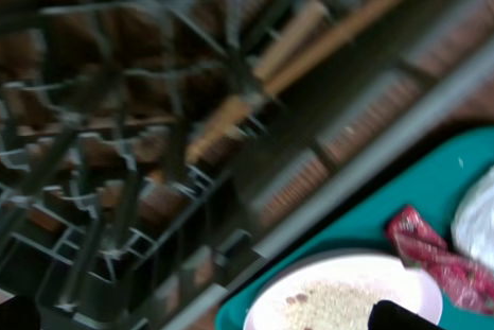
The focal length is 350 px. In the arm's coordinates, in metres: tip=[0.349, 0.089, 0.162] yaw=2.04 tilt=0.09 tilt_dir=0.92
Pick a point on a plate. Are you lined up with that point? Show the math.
Plate: at (354, 266)
Going straight down, the gripper lands at: (196, 139)
Gap right in the image ≈ 0.139 m
Gap up in the image ≈ -0.131 m
Image right, in the arm's axes = (cos(yaw), sin(yaw)) = (cos(2.04), sin(2.04)) = (-0.452, 0.892)
Image up, in the arm's axes = (-sin(yaw), cos(yaw)) = (-0.892, -0.452)
Move = gap right × image right + gap up × image up = 0.139 × (-0.452, 0.892) + (-0.131) × (-0.892, -0.452) = (0.054, 0.183) m
New position = tip + move = (0.349, 0.089) + (0.054, 0.183) = (0.403, 0.272) m
Length of the move = √(0.054² + 0.183²) = 0.191 m
Lined up (within 0.02 m)? 0.191 ≥ 0.02, so no
